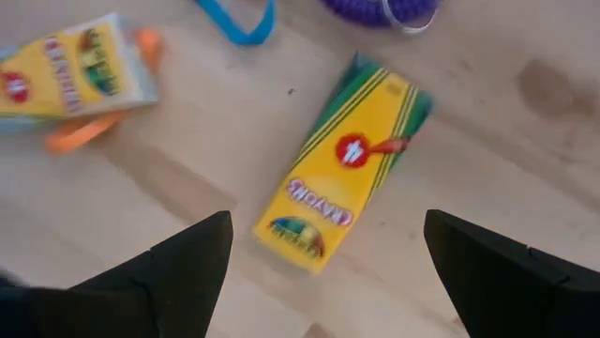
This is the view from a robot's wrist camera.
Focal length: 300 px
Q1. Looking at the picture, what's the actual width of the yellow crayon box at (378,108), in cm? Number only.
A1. 3.7

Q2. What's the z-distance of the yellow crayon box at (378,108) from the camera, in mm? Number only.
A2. 126

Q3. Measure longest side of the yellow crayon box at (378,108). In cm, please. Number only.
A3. 9.7

